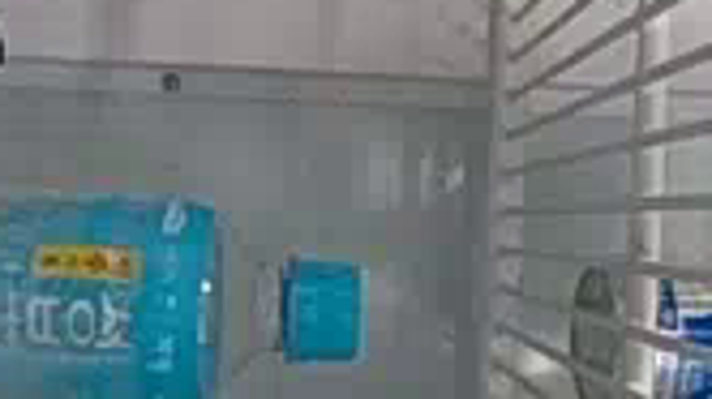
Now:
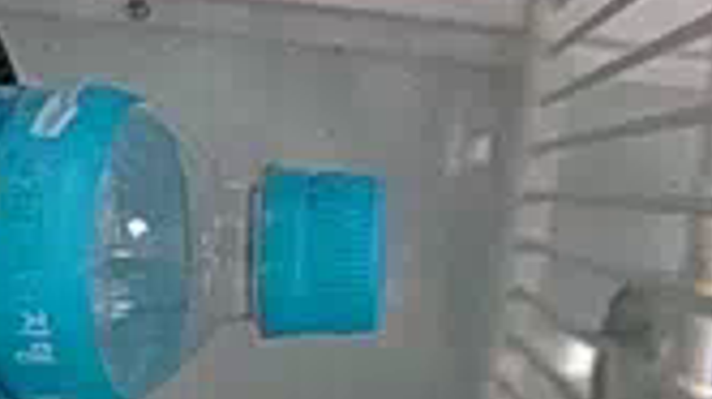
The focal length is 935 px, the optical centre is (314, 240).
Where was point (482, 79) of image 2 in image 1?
[457, 120]
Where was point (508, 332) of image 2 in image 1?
[496, 320]
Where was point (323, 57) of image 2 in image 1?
[329, 112]
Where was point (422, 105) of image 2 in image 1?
[411, 144]
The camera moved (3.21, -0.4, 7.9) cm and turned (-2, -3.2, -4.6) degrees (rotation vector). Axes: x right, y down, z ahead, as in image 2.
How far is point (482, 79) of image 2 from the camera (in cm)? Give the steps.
In image 1: (457, 120)
Lens distortion: small
Without the rotation = (457, 120) rotated by (2, 3.2, 4.6) degrees = (522, 99)
Disparity in x = 522 - 482 = 40 px
Pixels from centre = 522 - 314 = 208 px
Depth = (focal length * move right - pixels from centre * move ahead) / disparity = (935 * 3.21 - 208 * 7.9) / 40 = (3001.35 - 1643.2) / 40 = 1358.15 / 40 = 34.0 cm
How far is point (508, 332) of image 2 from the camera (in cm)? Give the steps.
In image 1: (496, 320)
Lens distortion: small
Without the rotation = (496, 320) rotated by (2, 3.2, 4.6) degrees = (544, 305)
Disparity in x = 544 - 508 = 36 px
Pixels from centre = 544 - 314 = 230 px
Depth = (focal length * move right - pixels from centre * move ahead) / disparity = (935 * 3.21 - 230 * 7.9) / 36 = (3001.35 - 1817) / 36 = 1184.35 / 36 = 32.9 cm
